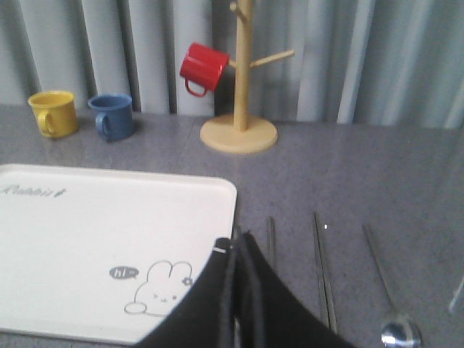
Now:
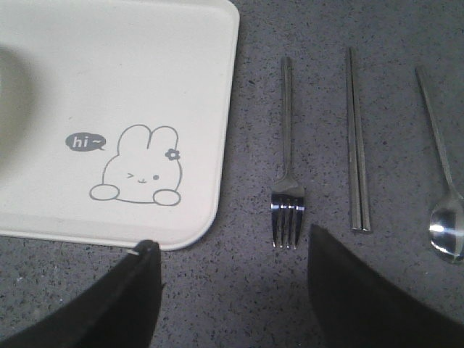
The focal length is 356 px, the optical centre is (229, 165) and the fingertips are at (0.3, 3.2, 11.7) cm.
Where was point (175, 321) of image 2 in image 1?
out of view
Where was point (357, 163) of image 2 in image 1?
[324, 289]
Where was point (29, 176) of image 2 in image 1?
[80, 296]
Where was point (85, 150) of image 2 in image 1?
[123, 278]
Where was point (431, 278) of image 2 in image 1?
out of view
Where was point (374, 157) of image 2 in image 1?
[337, 285]
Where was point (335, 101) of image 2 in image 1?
[306, 246]
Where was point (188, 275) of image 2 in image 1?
out of view
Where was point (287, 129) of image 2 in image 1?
[272, 264]
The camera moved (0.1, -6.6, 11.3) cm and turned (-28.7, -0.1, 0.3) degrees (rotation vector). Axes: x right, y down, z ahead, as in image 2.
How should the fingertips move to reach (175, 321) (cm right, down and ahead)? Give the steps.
In image 1: out of view, so can't triangulate
Depth by eye ≈ 22.7 cm
Right of the camera ≈ -3.4 cm
Down from the camera ≈ 9.8 cm
Offset = (right, down, depth) − fingertips = (-3.4, 9.8, 22.7) − (0.3, 3.2, 11.7) = (-3.7, 6.6, 11.0) cm
Between the fingers? no
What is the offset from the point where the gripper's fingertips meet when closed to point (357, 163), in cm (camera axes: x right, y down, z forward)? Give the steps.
In image 1: (324, 289)
Lens distortion: small
With the camera's turn undone = (324, 289) rotated by (28.7, 0.1, -0.3) degrees = (321, 105)
Disparity in y = 105 − 163 = -58 px
Pixels from centre = 105 − 165 = -60 px
Depth = (focal length × move down − pixels from centre × move ahead) ÷ disparity = (356 × (-6.6) − (-60) × 11.3) ÷ (-58) = (-2349.6 − (-678)) ÷ (-58) = -1671.6 ÷ (-58) = 28.8 cm
Right of the camera ≈ 10.2 cm
Down from the camera ≈ -0.2 cm
Offset = (right, down, depth) − fingertips = (10.2, -0.2, 28.8) − (0.3, 3.2, 11.7) = (9.9, -3.4, 17.1) cm
Between the fingers? no
